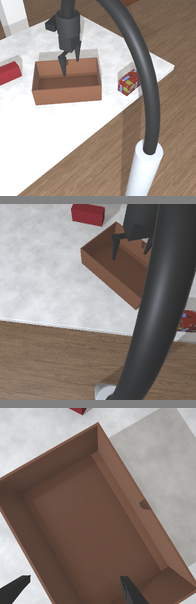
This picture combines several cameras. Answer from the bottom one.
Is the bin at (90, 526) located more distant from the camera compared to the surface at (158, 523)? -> yep
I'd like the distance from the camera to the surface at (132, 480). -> about 189 millimeters
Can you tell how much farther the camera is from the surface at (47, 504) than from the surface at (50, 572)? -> about 57 millimeters
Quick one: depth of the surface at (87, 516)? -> about 265 millimeters
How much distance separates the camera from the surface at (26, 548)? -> about 192 millimeters
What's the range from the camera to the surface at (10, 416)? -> about 280 millimeters
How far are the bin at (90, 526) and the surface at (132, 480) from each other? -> about 120 millimeters
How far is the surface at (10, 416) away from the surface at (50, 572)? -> about 297 millimeters
